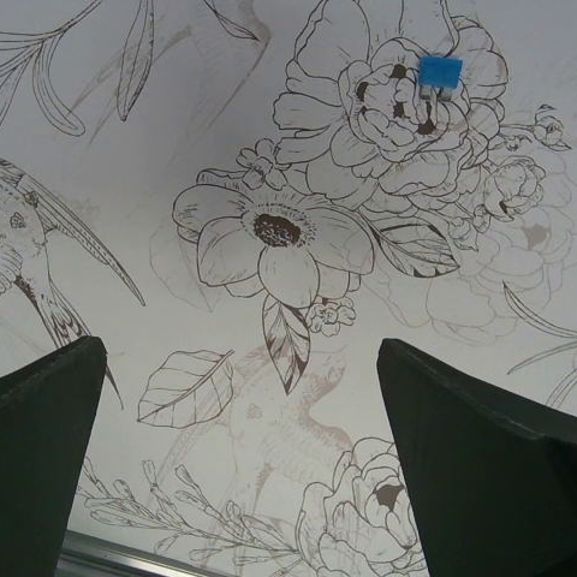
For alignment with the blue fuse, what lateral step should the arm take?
Estimate: 96 millimeters to the right.
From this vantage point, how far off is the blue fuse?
About 217 millimeters.
